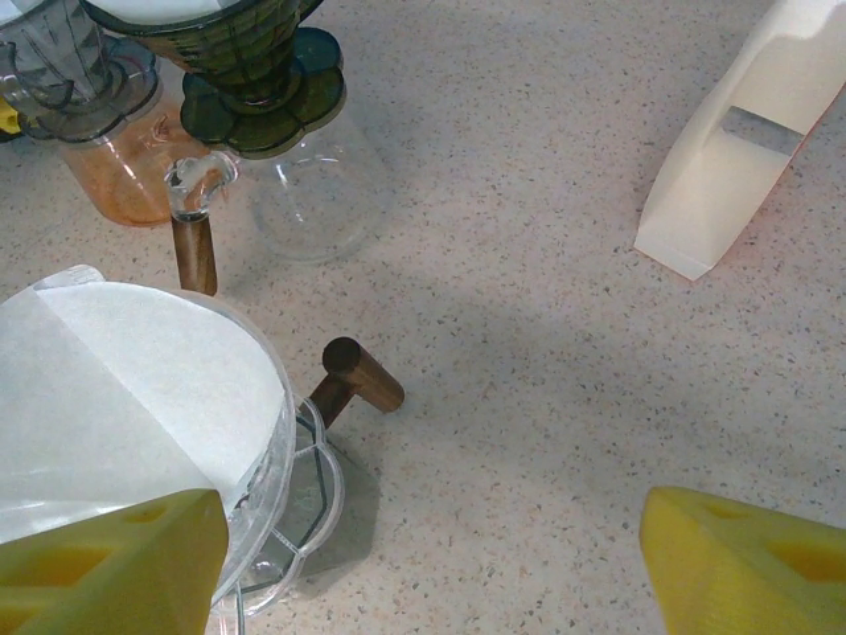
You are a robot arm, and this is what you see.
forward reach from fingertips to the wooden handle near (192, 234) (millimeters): 218
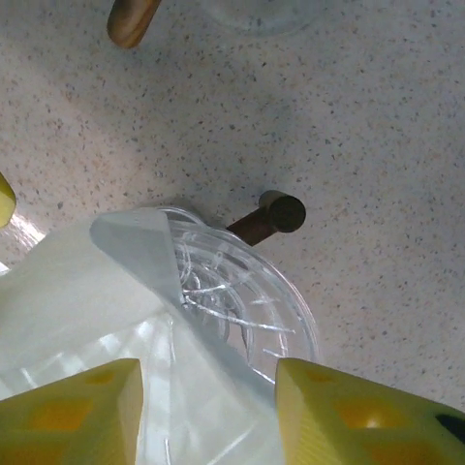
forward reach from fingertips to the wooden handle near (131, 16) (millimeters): 166
